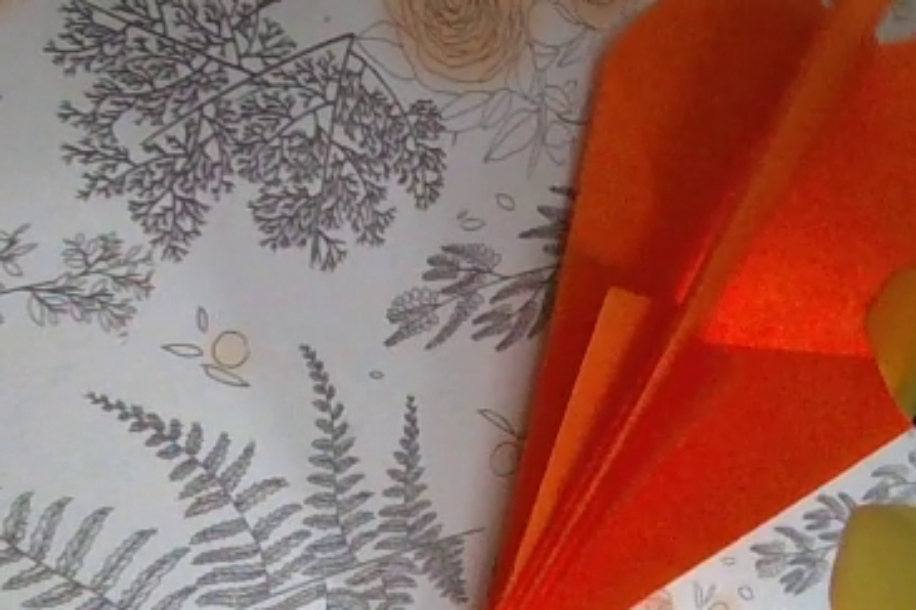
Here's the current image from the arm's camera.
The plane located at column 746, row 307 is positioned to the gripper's right.
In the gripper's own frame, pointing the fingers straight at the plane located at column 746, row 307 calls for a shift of 10 cm right and 6 cm down.
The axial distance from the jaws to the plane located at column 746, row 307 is 14 cm.
